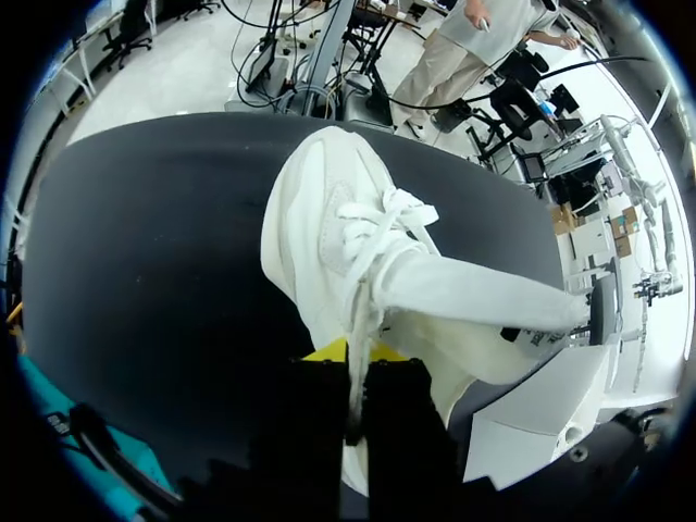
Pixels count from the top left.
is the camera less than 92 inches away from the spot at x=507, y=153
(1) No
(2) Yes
2
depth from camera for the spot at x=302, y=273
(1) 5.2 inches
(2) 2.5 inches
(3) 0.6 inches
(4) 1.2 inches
1
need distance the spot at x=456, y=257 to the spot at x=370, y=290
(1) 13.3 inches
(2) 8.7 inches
2
